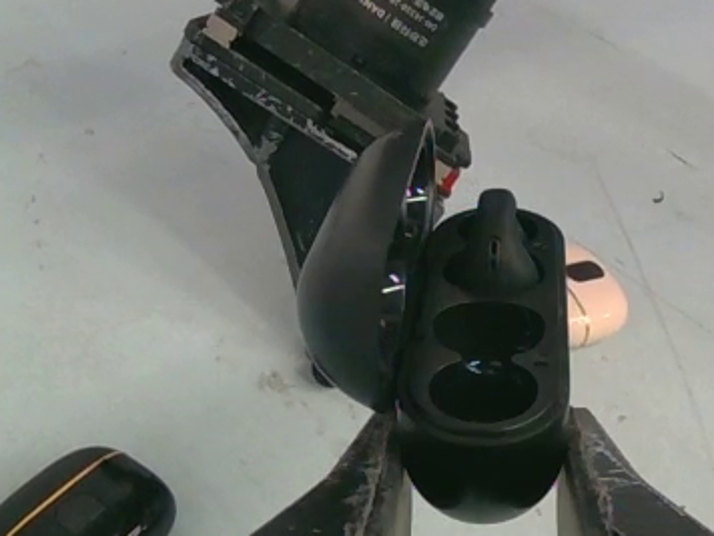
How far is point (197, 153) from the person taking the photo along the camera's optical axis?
1.495 ft

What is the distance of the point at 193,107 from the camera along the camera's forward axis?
1.593ft

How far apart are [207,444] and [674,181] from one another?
29.7cm

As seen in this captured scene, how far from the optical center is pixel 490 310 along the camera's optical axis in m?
0.128

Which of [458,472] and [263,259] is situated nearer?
[458,472]

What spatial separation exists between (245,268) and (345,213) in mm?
272

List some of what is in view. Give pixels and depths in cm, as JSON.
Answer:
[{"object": "black charging case", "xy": [478, 410], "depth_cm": 11.7}, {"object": "black earbud", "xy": [502, 229], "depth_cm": 13.2}]

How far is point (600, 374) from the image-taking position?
35.7 centimetres

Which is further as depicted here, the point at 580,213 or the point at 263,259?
the point at 580,213

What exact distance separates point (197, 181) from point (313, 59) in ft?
0.553

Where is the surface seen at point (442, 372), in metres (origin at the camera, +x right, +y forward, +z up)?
(0.012, 0.118, -0.014)

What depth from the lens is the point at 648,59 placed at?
576mm

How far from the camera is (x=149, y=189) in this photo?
1.413 feet

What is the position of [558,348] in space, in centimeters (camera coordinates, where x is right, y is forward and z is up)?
(2.9, 12.2, -1.2)

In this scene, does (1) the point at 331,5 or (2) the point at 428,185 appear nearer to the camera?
(2) the point at 428,185

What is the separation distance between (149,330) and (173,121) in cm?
14.9

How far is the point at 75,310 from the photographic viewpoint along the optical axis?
370 millimetres

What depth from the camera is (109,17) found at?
1.807 feet
